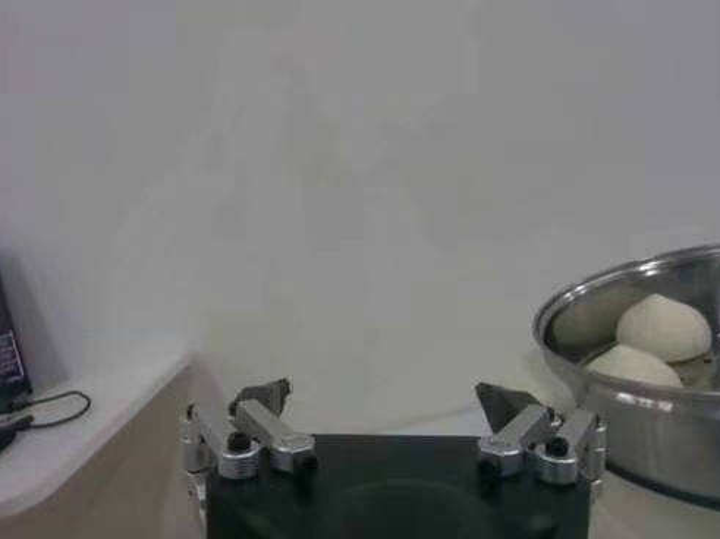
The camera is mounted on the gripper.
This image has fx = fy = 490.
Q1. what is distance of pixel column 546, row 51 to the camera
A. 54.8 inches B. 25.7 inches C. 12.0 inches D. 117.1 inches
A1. B.

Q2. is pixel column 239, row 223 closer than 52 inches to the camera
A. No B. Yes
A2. B.

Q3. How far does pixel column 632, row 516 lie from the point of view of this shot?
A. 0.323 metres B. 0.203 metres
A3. A.

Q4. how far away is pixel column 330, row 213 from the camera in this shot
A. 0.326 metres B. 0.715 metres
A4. B.

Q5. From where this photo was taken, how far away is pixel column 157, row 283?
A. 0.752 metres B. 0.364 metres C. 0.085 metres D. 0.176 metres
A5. A.

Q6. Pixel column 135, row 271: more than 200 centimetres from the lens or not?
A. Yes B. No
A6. B.

